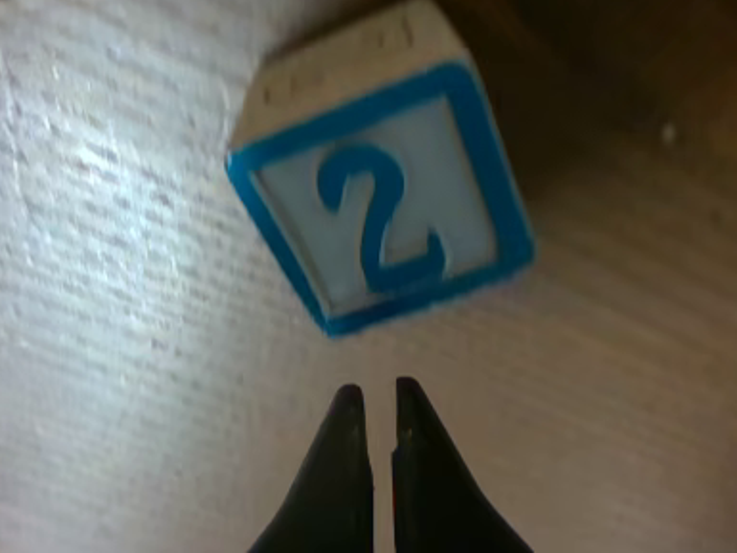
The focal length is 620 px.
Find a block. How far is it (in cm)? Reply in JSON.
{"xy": [368, 167], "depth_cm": 6.9}
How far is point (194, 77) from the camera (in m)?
0.09
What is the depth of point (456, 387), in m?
0.13
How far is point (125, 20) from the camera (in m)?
0.09
